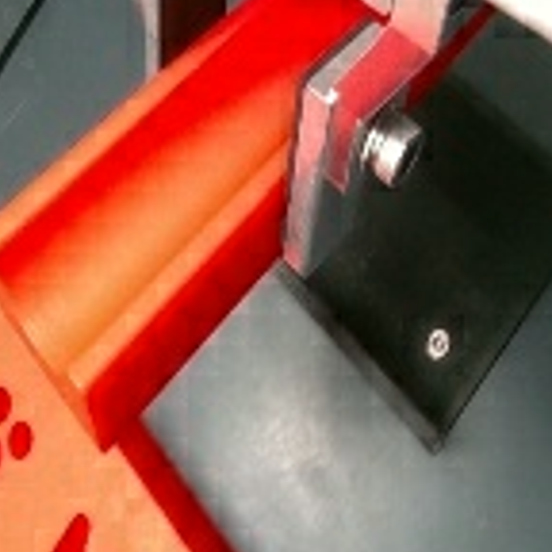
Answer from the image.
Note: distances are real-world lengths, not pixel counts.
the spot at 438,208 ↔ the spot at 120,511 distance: 0.191 m
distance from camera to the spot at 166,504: 0.285 m
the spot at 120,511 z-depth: 0.279 m
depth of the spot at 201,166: 0.135 m
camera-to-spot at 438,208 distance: 0.308 m
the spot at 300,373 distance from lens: 0.319 m
